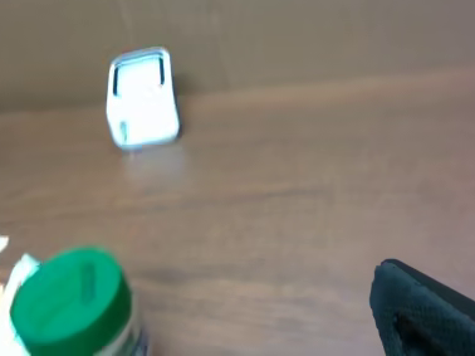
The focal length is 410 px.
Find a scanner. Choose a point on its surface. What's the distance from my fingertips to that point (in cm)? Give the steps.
Where the fingertips would meet: pixel (177, 277), depth ~ 9.5 cm
Scanner: pixel (141, 97), depth ~ 53.0 cm
Forward = object depth - fingertip depth = 53.0 - 9.5 = 43.5 cm
Right of the fingertips ~ -4.8 cm
Down from the fingertips ~ -7.4 cm
Straight-line distance = sqrt(forward**2 + right**2 + down**2) = sqrt(43.5**2 + (-4.8)**2 + (-7.4)**2) = 44.4 cm
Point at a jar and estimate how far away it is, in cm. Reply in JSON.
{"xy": [72, 293], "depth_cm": 22.8}
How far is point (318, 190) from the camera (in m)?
0.38
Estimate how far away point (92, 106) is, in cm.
72.8
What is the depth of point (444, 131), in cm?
41.7
